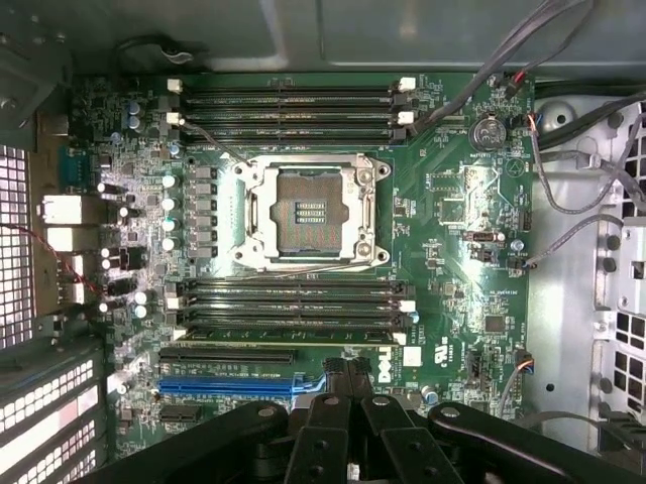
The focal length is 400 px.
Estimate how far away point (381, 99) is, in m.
0.255
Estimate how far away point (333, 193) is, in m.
0.258
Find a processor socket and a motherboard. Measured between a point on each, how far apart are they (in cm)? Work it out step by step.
Processor socket: at (310, 211), depth ≈ 26.0 cm
Motherboard: at (270, 229), depth ≈ 25.9 cm
Difference across the image ≈ 2.9 cm
Depth difference = 26.0 − 25.9 = 0.1 cm
Distance = √(difference across the image² + depth difference²) = √(2.9² + 0.1²) = 2.9 cm
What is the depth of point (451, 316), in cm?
26.2
